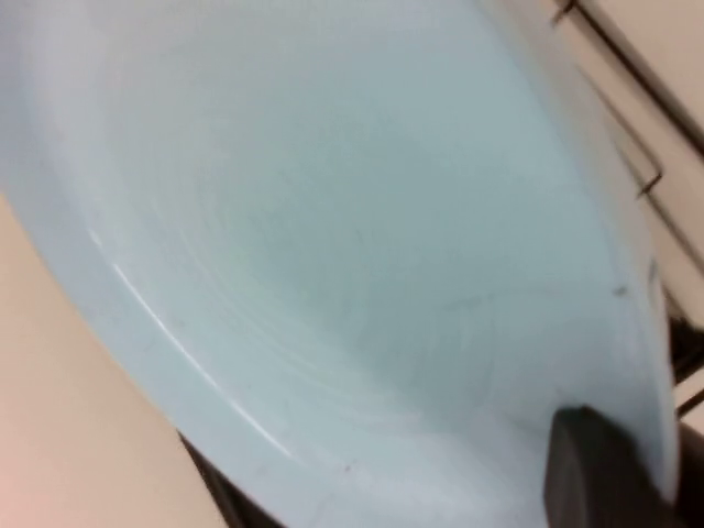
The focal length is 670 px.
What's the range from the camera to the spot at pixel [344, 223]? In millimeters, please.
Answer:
142 millimeters
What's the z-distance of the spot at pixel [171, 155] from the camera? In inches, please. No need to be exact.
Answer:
6 inches
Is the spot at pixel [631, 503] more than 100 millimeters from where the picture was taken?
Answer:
No
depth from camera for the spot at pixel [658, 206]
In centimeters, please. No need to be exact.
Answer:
46 centimeters
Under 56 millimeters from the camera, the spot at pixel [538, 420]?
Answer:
No
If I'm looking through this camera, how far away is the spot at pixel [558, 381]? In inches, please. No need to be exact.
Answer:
5 inches
